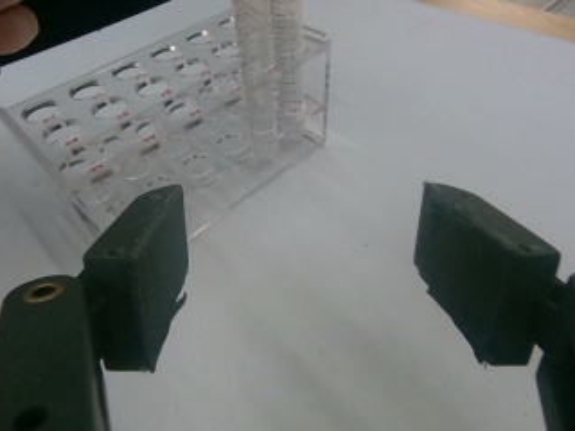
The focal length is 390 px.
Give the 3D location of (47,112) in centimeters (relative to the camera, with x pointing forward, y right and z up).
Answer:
(18.5, -11.7, 5.0)

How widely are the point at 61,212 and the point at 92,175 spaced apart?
0.100 meters

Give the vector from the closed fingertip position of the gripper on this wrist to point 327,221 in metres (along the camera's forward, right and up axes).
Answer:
(0.108, 0.017, 0.003)

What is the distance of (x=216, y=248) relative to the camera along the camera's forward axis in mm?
211

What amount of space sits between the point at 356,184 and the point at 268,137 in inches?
2.36

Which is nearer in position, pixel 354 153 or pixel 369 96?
pixel 354 153

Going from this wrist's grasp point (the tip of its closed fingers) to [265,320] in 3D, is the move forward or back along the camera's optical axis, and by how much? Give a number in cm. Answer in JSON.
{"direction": "forward", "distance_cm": 7.1}

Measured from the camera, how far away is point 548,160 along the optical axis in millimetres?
244

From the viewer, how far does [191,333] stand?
7.10 inches

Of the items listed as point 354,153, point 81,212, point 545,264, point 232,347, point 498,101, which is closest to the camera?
point 545,264

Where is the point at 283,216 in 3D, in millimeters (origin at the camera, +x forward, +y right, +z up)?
(224, -3, -1)

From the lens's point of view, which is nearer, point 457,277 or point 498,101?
point 457,277

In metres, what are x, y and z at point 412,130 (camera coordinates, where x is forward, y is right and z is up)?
(0.269, 0.085, 0.058)

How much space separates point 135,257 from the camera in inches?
2.77

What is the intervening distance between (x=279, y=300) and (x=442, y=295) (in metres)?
0.109

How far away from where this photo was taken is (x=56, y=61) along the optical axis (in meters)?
0.356

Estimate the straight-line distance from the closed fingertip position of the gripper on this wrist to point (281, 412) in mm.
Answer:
86

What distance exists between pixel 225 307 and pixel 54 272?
3.87 inches

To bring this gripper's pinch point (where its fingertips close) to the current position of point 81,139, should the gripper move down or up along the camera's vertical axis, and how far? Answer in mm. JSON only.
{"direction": "up", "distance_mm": 40}

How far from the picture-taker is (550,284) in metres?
0.072

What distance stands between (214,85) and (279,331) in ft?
0.403

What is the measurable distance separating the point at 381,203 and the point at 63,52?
33.8cm

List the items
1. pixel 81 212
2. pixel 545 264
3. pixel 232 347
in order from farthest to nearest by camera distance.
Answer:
pixel 232 347, pixel 81 212, pixel 545 264

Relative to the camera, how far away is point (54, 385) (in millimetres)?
50

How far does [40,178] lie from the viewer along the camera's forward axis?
0.254 meters

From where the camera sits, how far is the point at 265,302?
0.621 ft

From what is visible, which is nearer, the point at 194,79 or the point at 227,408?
the point at 227,408
